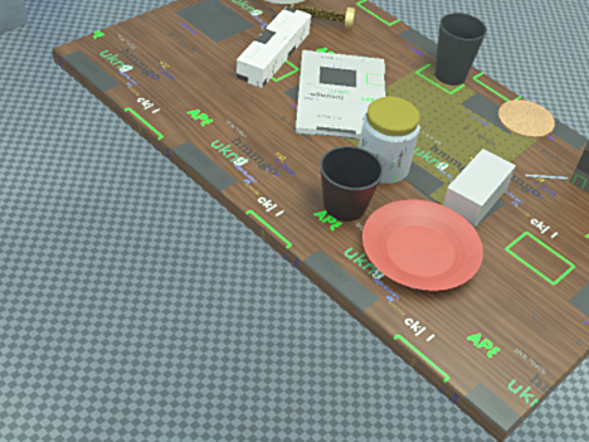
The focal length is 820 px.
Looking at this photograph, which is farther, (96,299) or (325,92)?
(96,299)

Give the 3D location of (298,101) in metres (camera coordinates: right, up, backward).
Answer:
(0.008, 0.192, -1.340)

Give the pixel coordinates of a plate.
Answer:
[422,244]

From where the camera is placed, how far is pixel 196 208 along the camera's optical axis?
2297 millimetres

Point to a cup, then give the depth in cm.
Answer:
[349, 174], 119.9 cm

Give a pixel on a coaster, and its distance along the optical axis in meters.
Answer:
[526,119], 1.371 meters

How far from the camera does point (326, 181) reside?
1130mm

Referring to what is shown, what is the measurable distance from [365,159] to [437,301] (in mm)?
232

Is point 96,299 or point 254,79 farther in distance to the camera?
point 96,299

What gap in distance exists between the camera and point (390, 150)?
118.3 cm

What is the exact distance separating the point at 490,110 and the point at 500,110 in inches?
0.66

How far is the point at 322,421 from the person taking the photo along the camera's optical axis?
1.862 metres

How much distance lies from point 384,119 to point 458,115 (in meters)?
0.245

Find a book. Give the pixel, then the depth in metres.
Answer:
(337, 93), 1.362 metres

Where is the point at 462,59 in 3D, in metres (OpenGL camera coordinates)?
(0.281, 0.269, -1.378)

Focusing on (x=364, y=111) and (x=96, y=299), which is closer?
(x=364, y=111)

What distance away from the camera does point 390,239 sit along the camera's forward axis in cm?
115.5

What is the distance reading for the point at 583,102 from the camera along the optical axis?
2.794 meters

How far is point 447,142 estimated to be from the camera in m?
1.316

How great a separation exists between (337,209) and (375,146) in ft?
0.362

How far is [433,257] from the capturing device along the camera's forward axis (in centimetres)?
113.8
